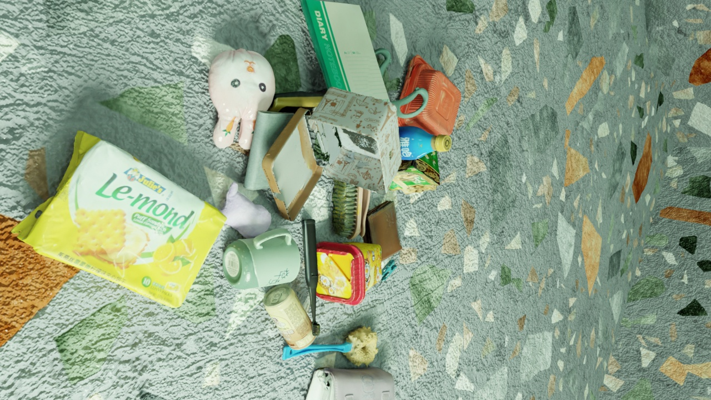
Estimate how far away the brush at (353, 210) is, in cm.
101.2
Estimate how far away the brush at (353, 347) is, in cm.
103.0
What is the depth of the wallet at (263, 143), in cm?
85.8
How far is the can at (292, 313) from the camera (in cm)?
92.2
